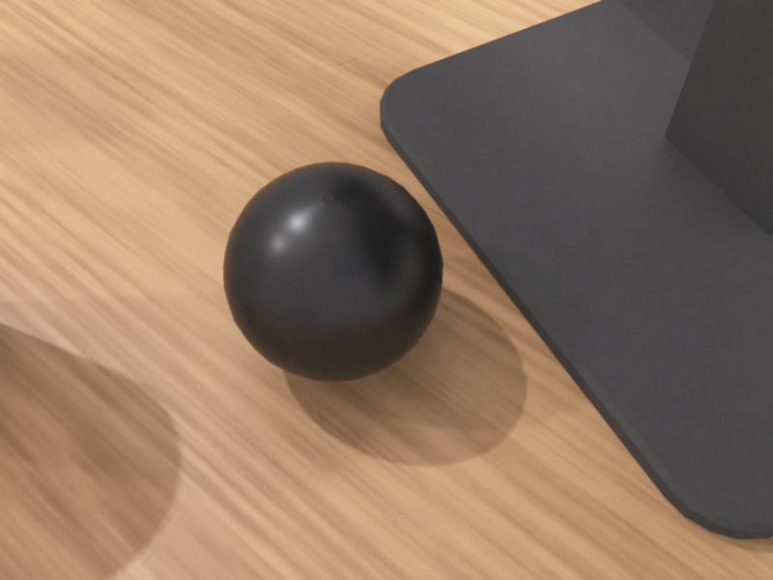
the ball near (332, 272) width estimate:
6 cm
